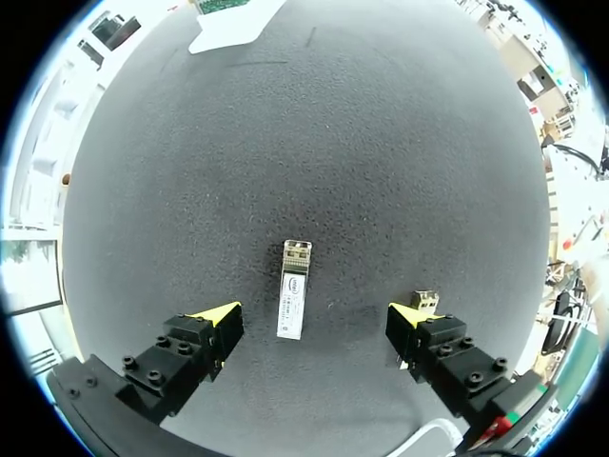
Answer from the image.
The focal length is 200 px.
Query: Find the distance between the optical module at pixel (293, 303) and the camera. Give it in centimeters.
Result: Roughly 10.1 cm.
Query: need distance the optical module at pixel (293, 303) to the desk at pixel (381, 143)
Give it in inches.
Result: Roughly 4.3 in.
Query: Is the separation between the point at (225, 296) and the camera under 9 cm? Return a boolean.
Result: False
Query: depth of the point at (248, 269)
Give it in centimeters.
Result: Roughly 10.9 cm.
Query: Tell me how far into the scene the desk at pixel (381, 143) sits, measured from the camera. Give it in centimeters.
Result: Roughly 11.3 cm.
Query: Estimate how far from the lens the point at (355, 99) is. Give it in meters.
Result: Roughly 0.114 m.
